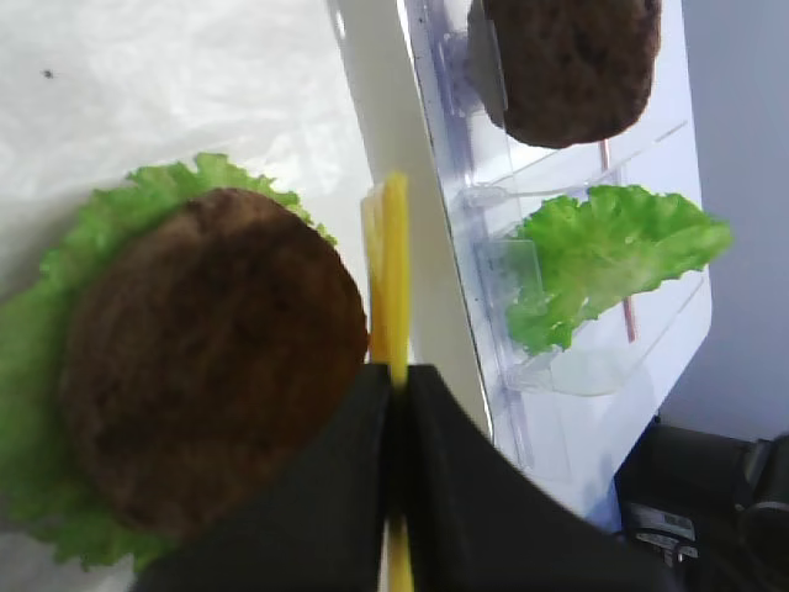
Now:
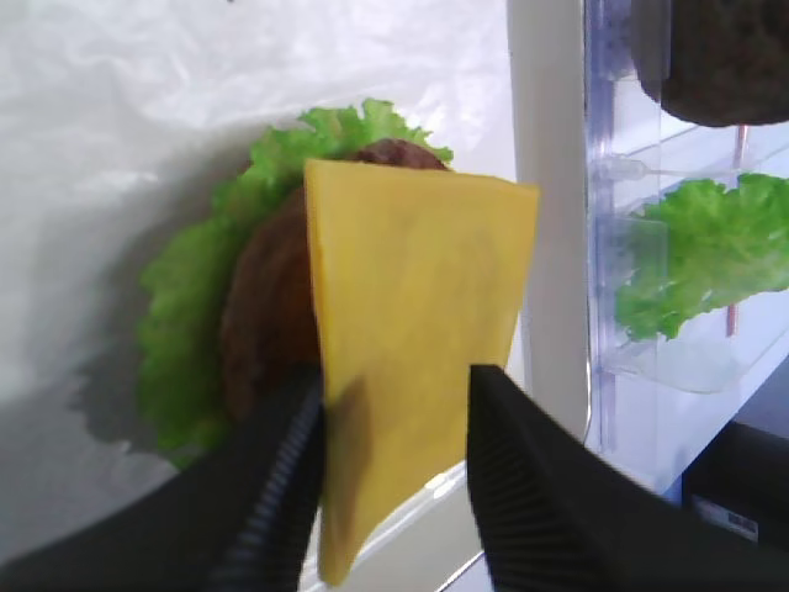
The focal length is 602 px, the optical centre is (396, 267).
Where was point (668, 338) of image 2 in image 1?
[564, 348]
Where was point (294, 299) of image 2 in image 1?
[126, 349]
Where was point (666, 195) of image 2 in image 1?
[531, 215]
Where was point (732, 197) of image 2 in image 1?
[586, 210]
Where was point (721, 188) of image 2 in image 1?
[575, 202]
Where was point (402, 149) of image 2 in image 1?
[231, 196]
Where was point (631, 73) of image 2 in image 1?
[480, 108]
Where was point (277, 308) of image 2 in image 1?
[110, 362]
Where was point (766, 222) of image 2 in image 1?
[619, 227]
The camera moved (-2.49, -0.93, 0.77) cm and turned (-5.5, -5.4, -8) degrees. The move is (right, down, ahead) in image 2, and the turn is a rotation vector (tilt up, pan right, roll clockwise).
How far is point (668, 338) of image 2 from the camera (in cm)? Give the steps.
Same point in image 1: (564, 348)
Lens distortion: small
Corrected for the turn = (564, 348) rotated by (5.5, 5.4, 8) degrees = (615, 318)
Disparity in x = 615 - 668 = -53 px
Pixels from centre = 615 - 396 = 219 px
Depth = (focal length * move right - pixels from centre * move ahead) / disparity = (602 * (-2.49) - 219 * 0.77) / (-53) = (-1498.98 - 168.63) / (-53) = -1667.61 / (-53) = 31.5 cm
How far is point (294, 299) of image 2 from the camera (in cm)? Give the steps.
Same point in image 1: (126, 349)
Lens distortion: small
Corrected for the turn = (126, 349) rotated by (5.5, 5.4, 8) degrees = (188, 256)
Disparity in x = 188 - 294 = -106 px
Pixels from centre = 188 - 396 = -208 px
Depth = (focal length * move right - pixels from centre * move ahead) / disparity = (602 * (-2.49) - (-208) * 0.77) / (-106) = (-1498.98 - (-160.16)) / (-106) = -1338.82 / (-106) = 12.6 cm
